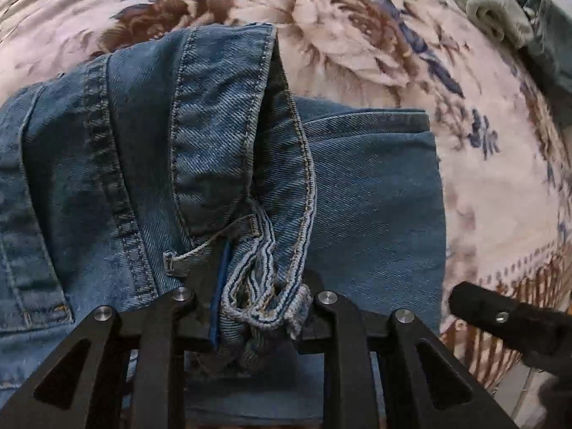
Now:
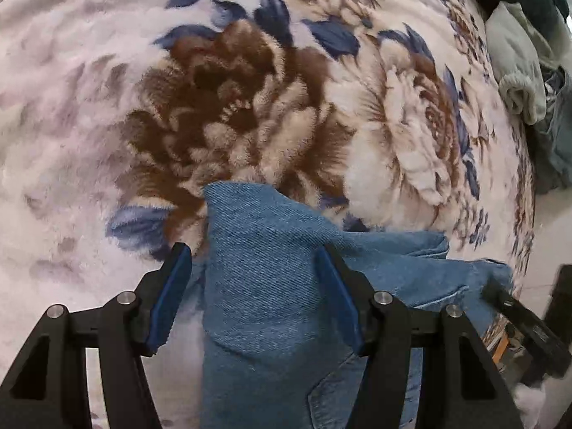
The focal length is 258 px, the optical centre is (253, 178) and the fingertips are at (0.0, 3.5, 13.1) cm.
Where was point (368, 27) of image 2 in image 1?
out of view
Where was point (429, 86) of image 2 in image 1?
[353, 3]
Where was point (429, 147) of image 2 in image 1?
[357, 38]
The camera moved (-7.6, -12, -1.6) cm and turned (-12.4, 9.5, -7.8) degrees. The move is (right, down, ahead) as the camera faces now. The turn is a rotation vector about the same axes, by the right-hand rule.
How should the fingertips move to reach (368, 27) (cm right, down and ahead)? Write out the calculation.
In image 1: out of view, so can't triangulate
Depth ~ 18.4 cm
Right of the camera ~ 10.2 cm
Down from the camera ~ -13.4 cm
From the fingertips = (right, down, depth) - fingertips = (10.2, -13.4, 18.4) - (0.0, 3.5, 13.1) = (10.2, -16.9, 5.3) cm
Between the fingers? no
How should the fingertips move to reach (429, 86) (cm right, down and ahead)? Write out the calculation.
In image 1: (353, 3)
Lens distortion: too large to triangulate
Depth ~ 19.8 cm
Right of the camera ~ 17.4 cm
Down from the camera ~ -9.0 cm
From the fingertips = (right, down, depth) - fingertips = (17.4, -9.0, 19.8) - (0.0, 3.5, 13.1) = (17.4, -12.5, 6.7) cm
Between the fingers? no
